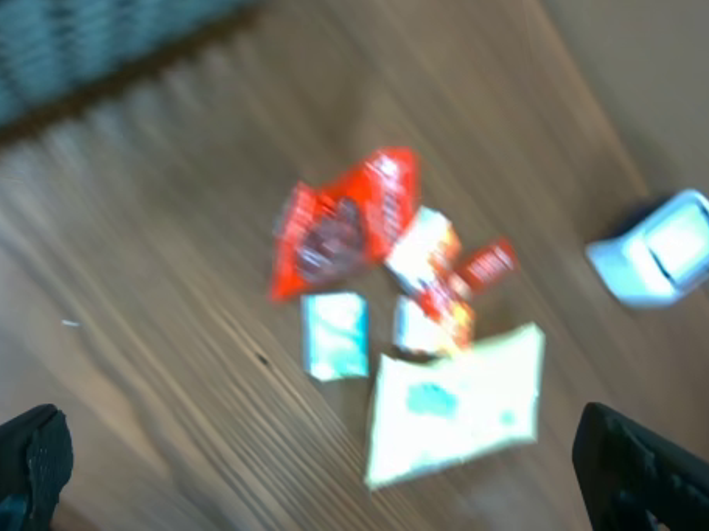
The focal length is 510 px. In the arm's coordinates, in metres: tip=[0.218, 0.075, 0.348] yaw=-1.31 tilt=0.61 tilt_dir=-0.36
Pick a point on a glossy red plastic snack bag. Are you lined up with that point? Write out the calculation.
Glossy red plastic snack bag: pixel (344, 221)
Going straight down, the gripper lands at: (161, 301)
Gap right in the picture ~ 0.147 m
Gap up in the picture ~ 0.071 m
Picture right, in the arm's axes = (cos(yaw), sin(yaw)) = (cos(-1.31), sin(-1.31)) = (0.258, -0.966)
Picture up, in the arm's axes = (-sin(yaw), cos(yaw)) = (0.966, 0.258)
Move = gap right * picture right + gap up * picture up = 0.147 * (0.258, -0.966) + 0.071 * (0.966, 0.258) = (0.107, -0.124) m
New position = tip + move = (0.218, 0.075) + (0.107, -0.124) = (0.325, -0.049) m
Distance to move = sqrt(0.107**2 + (-0.124)**2) = 0.164 m
Lined up (within 0.02 m)? 0.164 >= 0.02, so no
